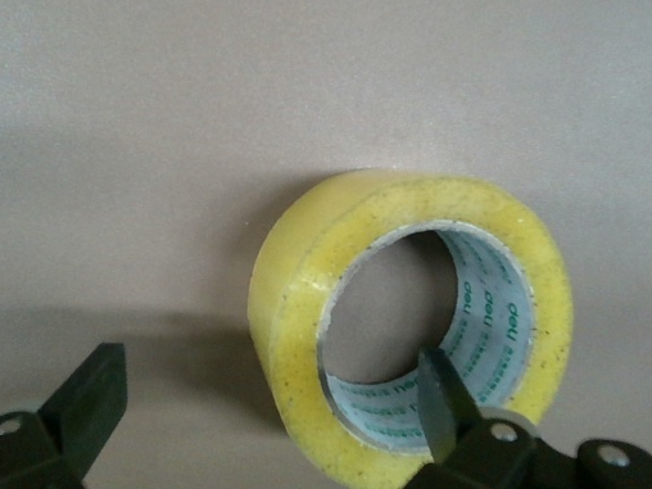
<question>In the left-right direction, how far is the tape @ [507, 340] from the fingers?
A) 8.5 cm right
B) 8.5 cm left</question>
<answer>A</answer>
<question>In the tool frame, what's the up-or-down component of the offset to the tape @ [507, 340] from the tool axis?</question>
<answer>0.4 cm up</answer>
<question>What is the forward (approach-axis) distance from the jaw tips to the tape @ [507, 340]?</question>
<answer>1.8 cm</answer>
